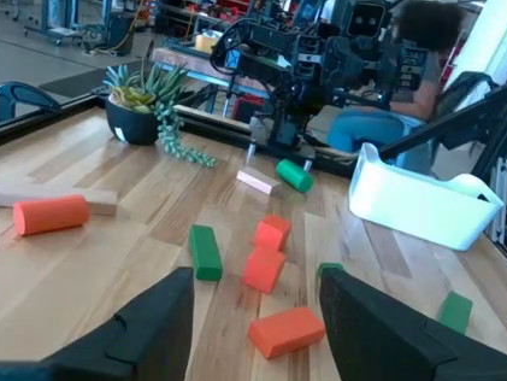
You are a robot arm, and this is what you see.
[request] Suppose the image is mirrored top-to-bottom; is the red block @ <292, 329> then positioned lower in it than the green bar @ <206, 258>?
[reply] no
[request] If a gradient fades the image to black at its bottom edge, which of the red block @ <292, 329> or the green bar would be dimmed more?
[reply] the red block
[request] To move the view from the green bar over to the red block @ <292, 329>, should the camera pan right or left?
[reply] right
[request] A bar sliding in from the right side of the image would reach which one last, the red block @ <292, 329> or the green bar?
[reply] the green bar
